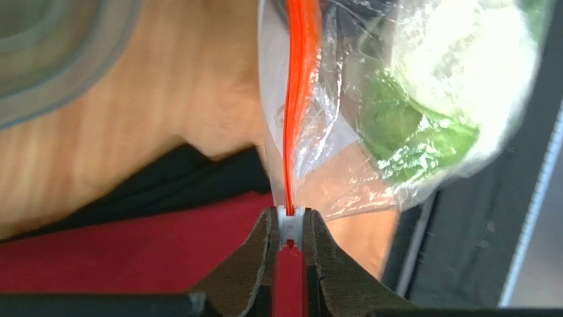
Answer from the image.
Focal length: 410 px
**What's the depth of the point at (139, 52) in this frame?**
0.266 m

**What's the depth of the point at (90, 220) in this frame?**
0.262 m

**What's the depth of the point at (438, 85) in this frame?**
0.179 m

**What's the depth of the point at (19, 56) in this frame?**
0.245 m

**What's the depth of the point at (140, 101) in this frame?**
0.272 m

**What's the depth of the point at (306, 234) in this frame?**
0.116 m

